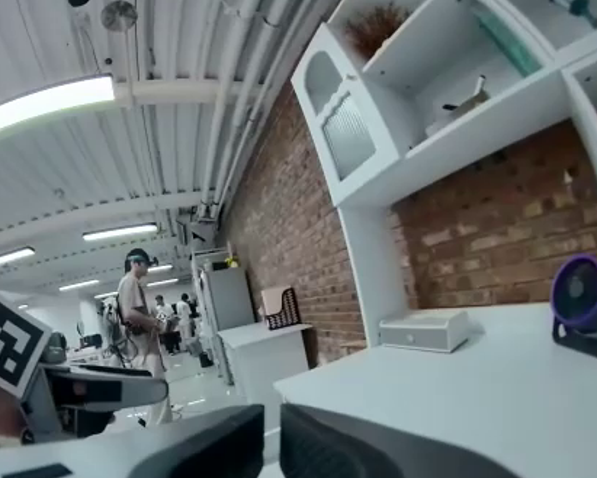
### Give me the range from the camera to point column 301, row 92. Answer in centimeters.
~89 centimetres

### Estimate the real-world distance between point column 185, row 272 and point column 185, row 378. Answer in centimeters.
~216 centimetres

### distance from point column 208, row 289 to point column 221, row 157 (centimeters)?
~155 centimetres

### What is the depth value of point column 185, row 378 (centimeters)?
~267 centimetres

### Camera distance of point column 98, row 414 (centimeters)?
~11 centimetres

